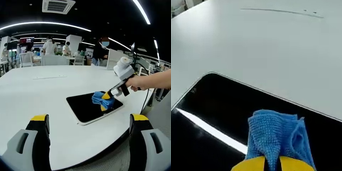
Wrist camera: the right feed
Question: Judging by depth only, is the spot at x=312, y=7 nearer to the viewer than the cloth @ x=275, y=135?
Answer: no

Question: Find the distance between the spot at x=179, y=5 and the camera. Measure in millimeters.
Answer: I'd say 3764 millimeters.

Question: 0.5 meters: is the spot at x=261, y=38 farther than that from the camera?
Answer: no

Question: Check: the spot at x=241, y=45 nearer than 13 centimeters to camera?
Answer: no

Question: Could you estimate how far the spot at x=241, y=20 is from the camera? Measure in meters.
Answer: I'd say 0.388 meters.

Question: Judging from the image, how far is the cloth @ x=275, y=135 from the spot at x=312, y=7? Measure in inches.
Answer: 19.2 inches

